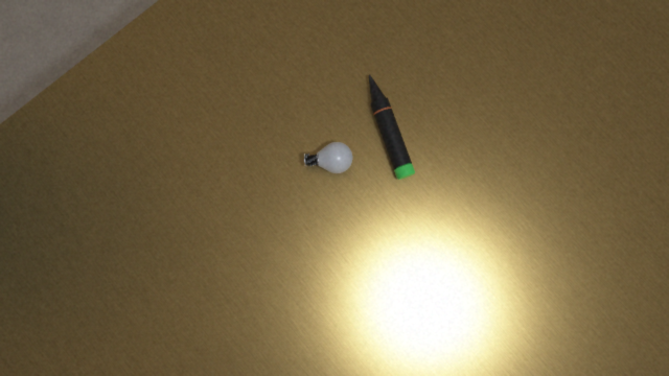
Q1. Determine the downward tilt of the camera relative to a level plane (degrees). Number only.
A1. 82

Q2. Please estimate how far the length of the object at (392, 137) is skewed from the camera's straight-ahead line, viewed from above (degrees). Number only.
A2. 16

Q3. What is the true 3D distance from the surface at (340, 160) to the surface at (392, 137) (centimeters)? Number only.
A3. 5

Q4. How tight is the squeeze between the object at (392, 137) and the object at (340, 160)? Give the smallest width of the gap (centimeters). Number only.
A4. 3

